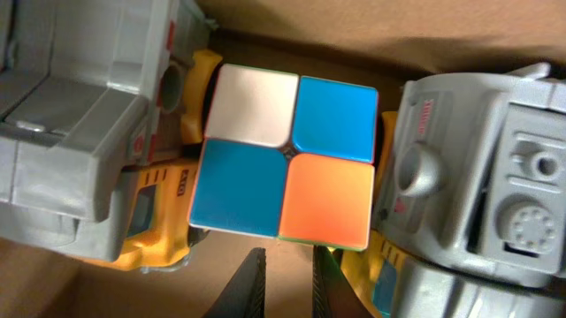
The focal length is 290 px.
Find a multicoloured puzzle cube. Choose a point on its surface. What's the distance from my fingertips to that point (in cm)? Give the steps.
Where the fingertips would meet: pixel (279, 263), depth ≈ 9.5 cm
Multicoloured puzzle cube: pixel (284, 188), depth ≈ 9.2 cm
Ahead = object depth − fingertip depth = 9.2 − 9.5 = -0.3 cm
Right of the fingertips ≈ 0.1 cm
Down from the fingertips ≈ -2.5 cm
Total distance = √(ahead² + right² + down²) = √((-0.3)² + 0.1² + (-2.5)²) = 2.5 cm
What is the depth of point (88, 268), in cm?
15.0
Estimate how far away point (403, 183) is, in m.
0.084
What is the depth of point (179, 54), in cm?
8.3
